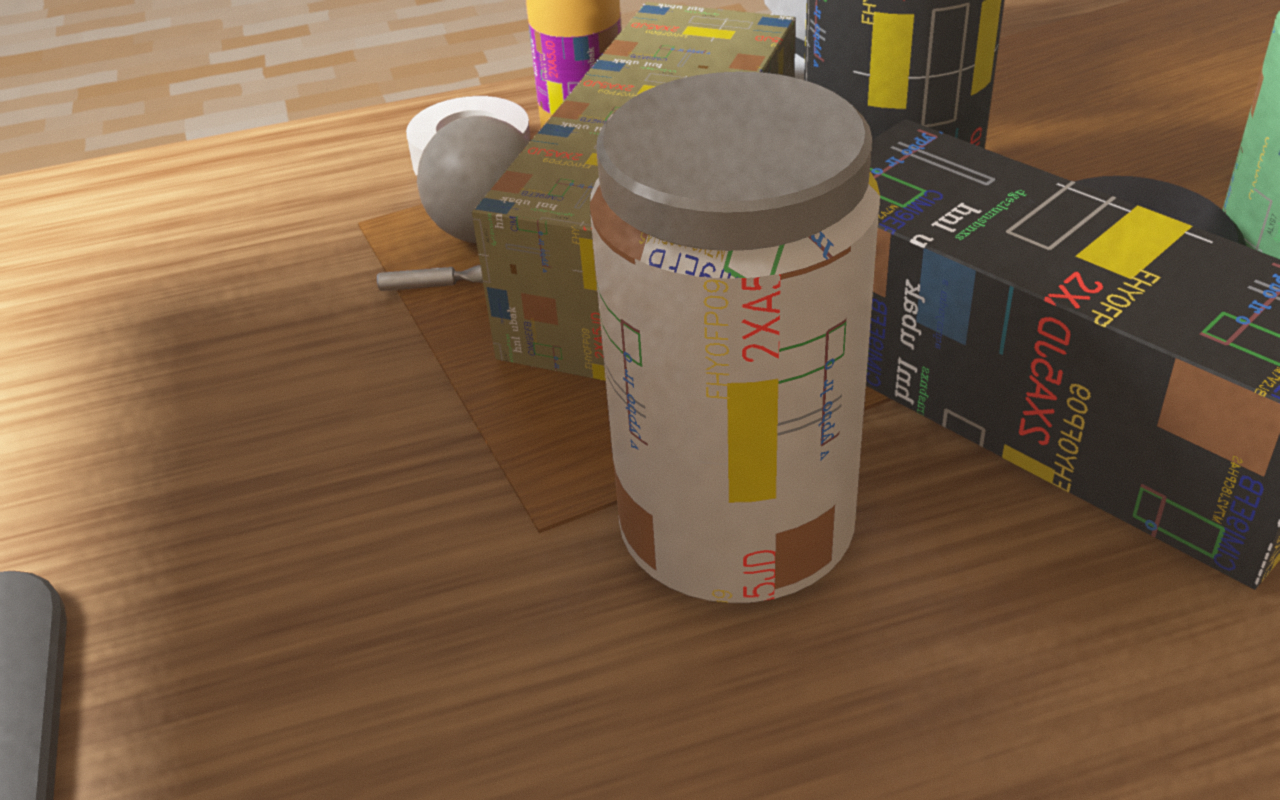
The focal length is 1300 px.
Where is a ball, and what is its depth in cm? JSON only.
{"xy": [465, 169], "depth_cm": 55.6}
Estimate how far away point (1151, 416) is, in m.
0.412
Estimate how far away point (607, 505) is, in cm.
46.5
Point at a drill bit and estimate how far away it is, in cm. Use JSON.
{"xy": [426, 278], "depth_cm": 56.7}
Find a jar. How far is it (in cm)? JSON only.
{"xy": [735, 327], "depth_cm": 34.5}
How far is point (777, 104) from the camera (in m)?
0.363
